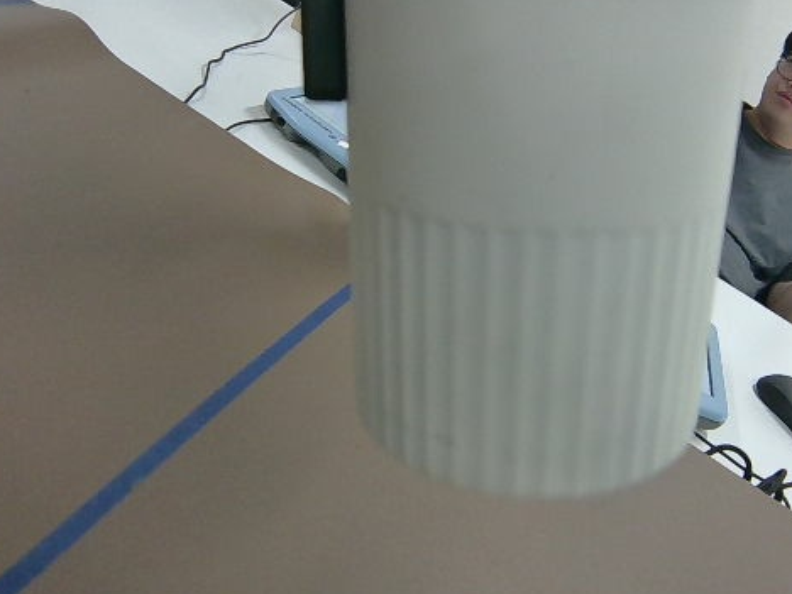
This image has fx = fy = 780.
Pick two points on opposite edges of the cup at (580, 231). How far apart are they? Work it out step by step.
Actual size ~ 8.4 cm
Edge pixels: (352, 231), (721, 231)
Size in pixels = 721 - 352 = 369 px
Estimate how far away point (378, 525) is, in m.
0.400
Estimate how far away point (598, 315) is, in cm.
16.4
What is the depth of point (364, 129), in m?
0.174
